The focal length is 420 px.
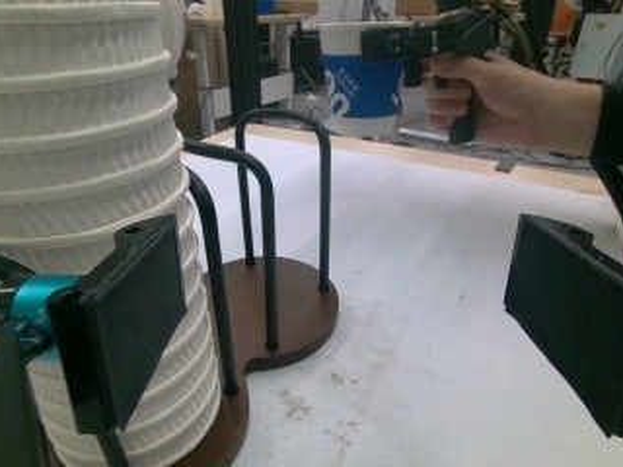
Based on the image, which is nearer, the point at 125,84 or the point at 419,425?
the point at 125,84

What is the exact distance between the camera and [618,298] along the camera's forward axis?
68 mm

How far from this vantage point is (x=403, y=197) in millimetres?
469

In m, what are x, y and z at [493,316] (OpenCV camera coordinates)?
(0.127, 0.058, 0.296)

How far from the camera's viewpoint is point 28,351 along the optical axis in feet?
0.226

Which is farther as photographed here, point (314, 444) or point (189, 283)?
point (314, 444)

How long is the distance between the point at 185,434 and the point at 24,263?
4.22 inches

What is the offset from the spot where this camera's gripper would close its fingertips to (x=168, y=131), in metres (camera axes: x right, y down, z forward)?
(-0.057, -0.042, 0.029)

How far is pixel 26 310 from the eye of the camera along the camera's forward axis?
0.240ft

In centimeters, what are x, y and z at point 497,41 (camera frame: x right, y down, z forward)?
(15.6, -16.1, 35.4)

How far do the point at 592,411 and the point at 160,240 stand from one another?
0.287 ft

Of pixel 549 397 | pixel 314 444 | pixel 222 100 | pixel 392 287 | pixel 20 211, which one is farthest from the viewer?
pixel 222 100

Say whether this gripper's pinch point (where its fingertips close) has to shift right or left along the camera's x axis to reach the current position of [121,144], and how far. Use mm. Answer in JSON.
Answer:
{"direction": "left", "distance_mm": 65}

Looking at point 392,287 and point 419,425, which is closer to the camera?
point 419,425

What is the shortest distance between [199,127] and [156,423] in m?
2.321

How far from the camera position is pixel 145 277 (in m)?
0.080

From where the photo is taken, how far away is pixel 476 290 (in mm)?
320

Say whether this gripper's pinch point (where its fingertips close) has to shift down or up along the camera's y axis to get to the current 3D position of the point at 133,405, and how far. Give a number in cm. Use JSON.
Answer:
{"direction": "down", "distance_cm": 2.3}

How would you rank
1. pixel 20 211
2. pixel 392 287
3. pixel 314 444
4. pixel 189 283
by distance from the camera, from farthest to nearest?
pixel 392 287, pixel 314 444, pixel 189 283, pixel 20 211

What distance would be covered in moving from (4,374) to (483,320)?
11.43 inches

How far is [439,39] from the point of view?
1.050 ft

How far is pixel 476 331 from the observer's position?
28.2cm

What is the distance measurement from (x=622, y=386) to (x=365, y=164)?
1.654 feet

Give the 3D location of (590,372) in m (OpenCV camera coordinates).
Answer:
(0.049, 0.025, 0.075)

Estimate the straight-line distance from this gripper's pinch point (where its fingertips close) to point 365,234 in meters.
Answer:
0.285

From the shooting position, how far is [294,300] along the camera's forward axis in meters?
0.290
